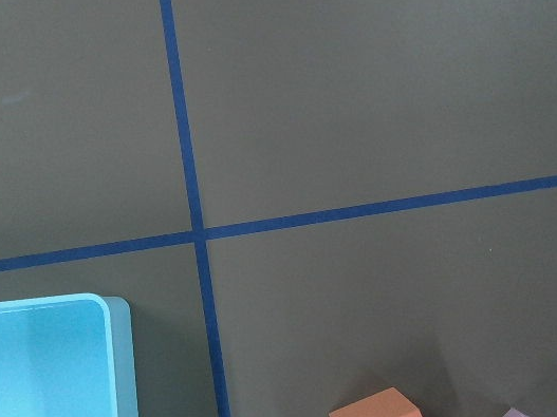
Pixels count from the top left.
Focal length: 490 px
The surface at <461, 122> is at a depth of forty-five centimetres.
The picture puts the surface at <222, 91> at a depth of forty-four centimetres.
The range from the camera to the surface at <476, 231> is forty-five centimetres.
The camera sees the surface at <111, 108> at a depth of forty-three centimetres.
Measured point to point, the surface at <15, 242> and the surface at <93, 363> are twelve centimetres apart.
From where the picture was taken, the surface at <15, 242> is about forty-one centimetres away.
The surface at <93, 363> appears at a camera distance of forty centimetres.
Looking through the camera, the surface at <167, 93> is about forty-three centimetres away.
